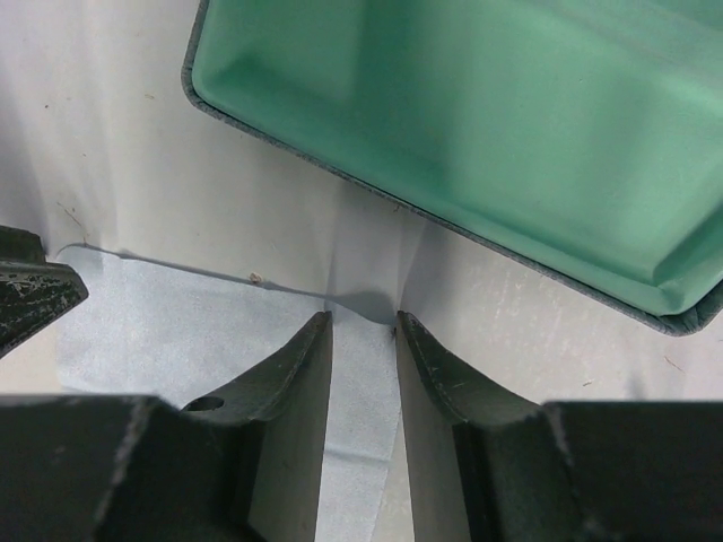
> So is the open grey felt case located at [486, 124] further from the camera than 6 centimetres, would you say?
yep
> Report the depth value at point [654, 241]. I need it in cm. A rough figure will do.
about 13 centimetres
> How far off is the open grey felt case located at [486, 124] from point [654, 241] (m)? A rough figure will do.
about 0.06 metres
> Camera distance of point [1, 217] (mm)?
about 163 millimetres
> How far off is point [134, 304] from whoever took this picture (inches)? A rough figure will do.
about 7 inches
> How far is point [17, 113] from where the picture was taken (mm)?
about 150 millimetres
